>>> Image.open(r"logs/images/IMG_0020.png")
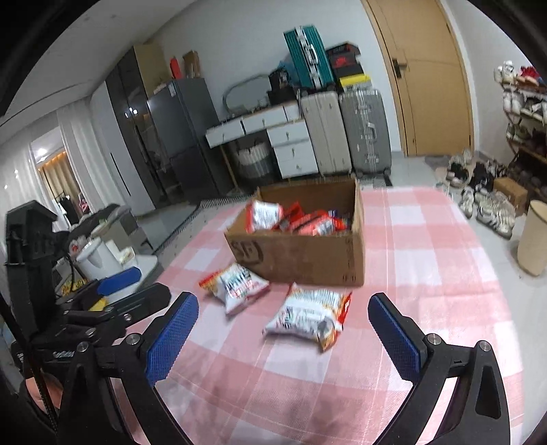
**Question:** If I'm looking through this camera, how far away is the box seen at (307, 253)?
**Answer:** From the lens, the box seen at (307, 253) is about 0.31 metres away.

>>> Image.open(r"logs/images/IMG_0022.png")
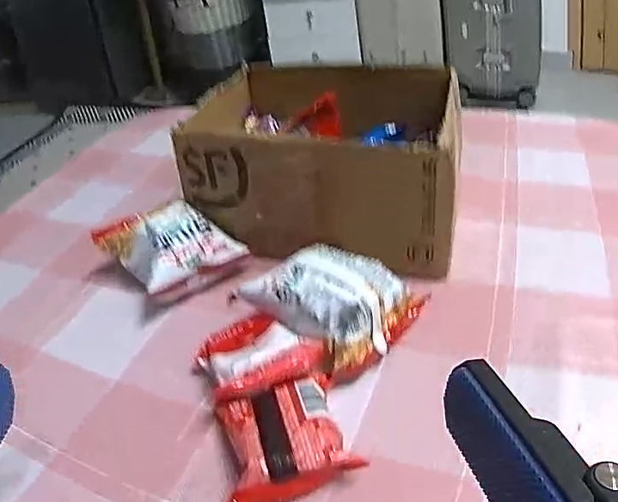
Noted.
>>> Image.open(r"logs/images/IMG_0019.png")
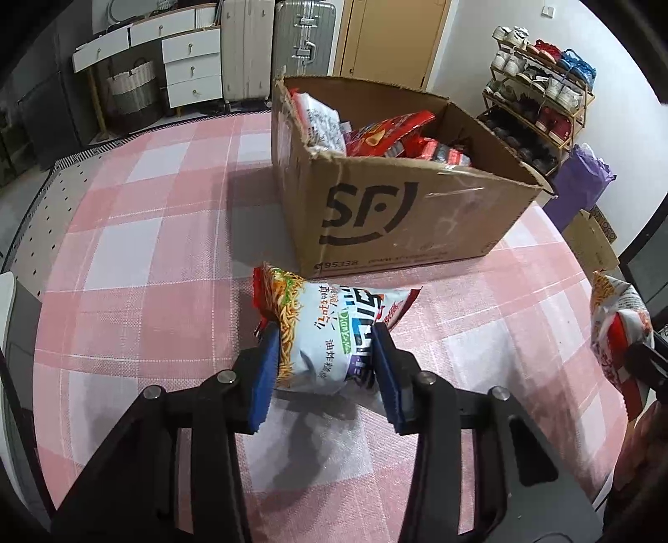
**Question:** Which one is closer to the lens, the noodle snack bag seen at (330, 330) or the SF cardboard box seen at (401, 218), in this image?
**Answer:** Checking the noodle snack bag seen at (330, 330) against the SF cardboard box seen at (401, 218), the one with less depth is the noodle snack bag.

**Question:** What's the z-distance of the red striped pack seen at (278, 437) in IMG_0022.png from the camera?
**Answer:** The red striped pack seen at (278, 437) in IMG_0022.png appears at a camera distance of 0.28 metres.

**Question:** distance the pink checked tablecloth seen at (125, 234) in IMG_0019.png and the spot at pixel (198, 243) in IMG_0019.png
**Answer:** The vector from the pink checked tablecloth seen at (125, 234) in IMG_0019.png to the spot at pixel (198, 243) in IMG_0019.png has a length of 0.10 metres.

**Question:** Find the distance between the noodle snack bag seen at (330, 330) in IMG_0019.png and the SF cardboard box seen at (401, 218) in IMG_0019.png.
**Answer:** The actual distance between the noodle snack bag seen at (330, 330) in IMG_0019.png and the SF cardboard box seen at (401, 218) in IMG_0019.png is close to 0.10 metres.

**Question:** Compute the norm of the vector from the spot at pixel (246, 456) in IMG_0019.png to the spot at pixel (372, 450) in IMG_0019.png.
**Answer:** The spot at pixel (372, 450) in IMG_0019.png lies at a distance from the spot at pixel (246, 456) in IMG_0019.png of about 0.09 metres.

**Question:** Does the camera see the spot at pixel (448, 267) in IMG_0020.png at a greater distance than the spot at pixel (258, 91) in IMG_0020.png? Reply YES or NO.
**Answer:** NO

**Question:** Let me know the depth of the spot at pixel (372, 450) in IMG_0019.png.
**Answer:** From the look of it, the spot at pixel (372, 450) in IMG_0019.png is 0.15 metres from the camera.

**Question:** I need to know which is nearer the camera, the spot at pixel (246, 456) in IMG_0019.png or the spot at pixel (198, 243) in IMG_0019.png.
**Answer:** Weighing the spot at pixel (246, 456) in IMG_0019.png against the spot at pixel (198, 243) in IMG_0019.png for camera distance, the nearer is the spot at pixel (246, 456) in IMG_0019.png.

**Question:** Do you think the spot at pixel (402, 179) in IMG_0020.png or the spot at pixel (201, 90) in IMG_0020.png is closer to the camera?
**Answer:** Weighing the spot at pixel (402, 179) in IMG_0020.png against the spot at pixel (201, 90) in IMG_0020.png for camera distance, the nearer is the spot at pixel (402, 179) in IMG_0020.png.

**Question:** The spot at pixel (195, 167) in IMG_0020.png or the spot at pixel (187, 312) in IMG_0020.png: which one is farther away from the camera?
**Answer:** From the camera's viewpoint, the farther of the spot at pixel (195, 167) in IMG_0020.png and the spot at pixel (187, 312) in IMG_0020.png is the spot at pixel (195, 167) in IMG_0020.png.

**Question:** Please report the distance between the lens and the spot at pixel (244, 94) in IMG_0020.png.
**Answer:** The camera is separated from the spot at pixel (244, 94) in IMG_0020.png by 2.09 metres.

